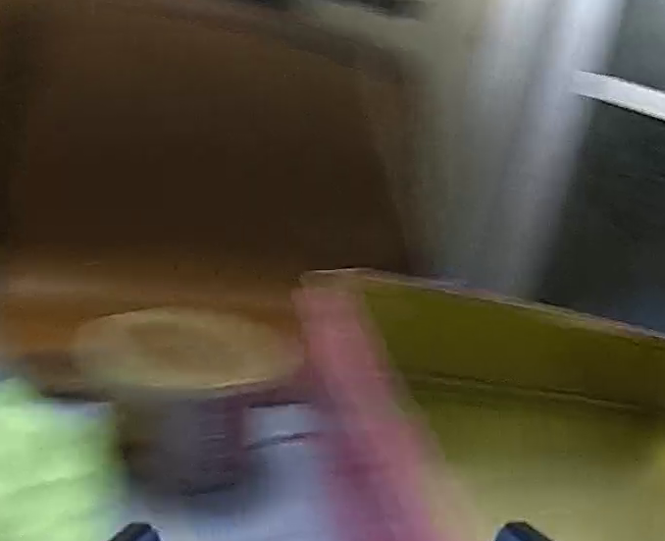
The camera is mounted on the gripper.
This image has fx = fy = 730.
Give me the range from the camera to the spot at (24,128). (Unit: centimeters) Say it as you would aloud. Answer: Forty-four centimetres.
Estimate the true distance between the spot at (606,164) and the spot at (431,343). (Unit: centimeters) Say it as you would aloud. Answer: Thirty centimetres.
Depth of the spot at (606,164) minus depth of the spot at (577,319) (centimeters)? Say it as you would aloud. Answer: Seventeen centimetres.
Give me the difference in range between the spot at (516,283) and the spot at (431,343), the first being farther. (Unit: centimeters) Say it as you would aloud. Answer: Twenty-six centimetres.
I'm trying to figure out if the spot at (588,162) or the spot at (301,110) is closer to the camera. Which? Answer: The spot at (301,110).
